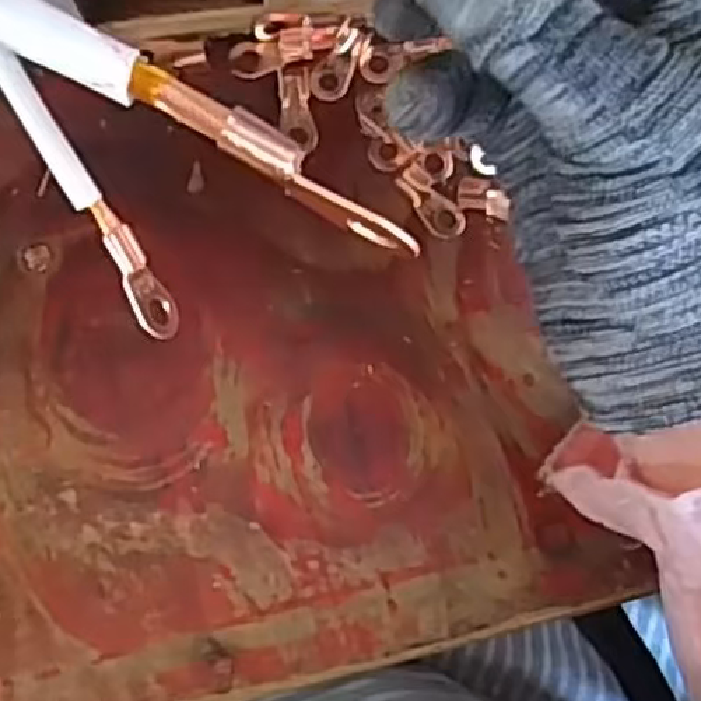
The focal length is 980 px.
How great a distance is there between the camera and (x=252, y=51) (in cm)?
31.0

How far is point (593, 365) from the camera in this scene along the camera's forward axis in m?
0.214

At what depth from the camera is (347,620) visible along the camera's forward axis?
0.944 ft

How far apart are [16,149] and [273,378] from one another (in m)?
0.103

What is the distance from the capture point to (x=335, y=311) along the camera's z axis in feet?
0.986

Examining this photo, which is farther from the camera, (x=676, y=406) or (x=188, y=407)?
(x=188, y=407)

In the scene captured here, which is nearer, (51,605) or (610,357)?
(610,357)

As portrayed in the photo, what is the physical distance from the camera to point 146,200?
299 mm

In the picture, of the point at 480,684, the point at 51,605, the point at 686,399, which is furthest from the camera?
the point at 480,684

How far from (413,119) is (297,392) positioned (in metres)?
0.110

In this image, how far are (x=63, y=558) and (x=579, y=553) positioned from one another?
0.153 metres

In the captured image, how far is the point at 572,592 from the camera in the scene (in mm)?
294

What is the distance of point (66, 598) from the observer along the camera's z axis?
283 millimetres

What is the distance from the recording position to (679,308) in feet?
0.618

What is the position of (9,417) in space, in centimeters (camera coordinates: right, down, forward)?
(-9.9, 2.0, 29.0)

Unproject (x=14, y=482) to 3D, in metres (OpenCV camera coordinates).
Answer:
(-0.097, 0.038, 0.287)

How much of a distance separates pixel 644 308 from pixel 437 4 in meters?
0.070

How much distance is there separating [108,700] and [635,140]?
0.690ft

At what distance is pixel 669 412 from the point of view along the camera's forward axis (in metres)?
0.203

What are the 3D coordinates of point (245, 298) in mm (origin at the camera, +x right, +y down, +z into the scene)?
(-32, -15, 300)

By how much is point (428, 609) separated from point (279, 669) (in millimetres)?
47

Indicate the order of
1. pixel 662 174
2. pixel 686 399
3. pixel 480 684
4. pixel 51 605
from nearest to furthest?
pixel 662 174
pixel 686 399
pixel 51 605
pixel 480 684

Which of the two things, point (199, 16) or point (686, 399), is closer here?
point (686, 399)
